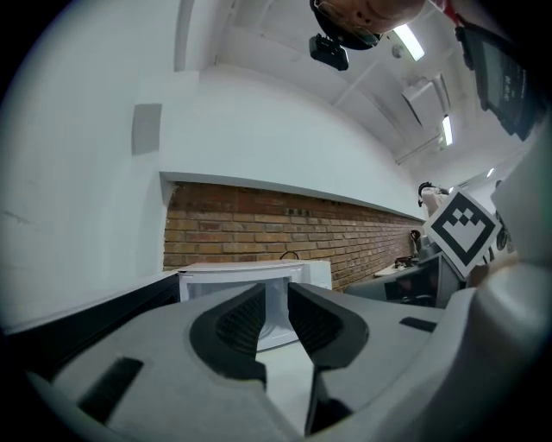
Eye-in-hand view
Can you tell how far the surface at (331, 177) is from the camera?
0.889 m

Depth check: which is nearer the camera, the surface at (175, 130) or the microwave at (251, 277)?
the microwave at (251, 277)

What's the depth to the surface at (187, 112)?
0.559 m

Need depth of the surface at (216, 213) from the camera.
0.686 m

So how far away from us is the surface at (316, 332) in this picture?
0.067 m

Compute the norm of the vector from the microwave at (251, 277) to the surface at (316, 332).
0.268 m

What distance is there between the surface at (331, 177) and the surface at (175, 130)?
1.032 m

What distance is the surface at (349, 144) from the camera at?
1.216 m

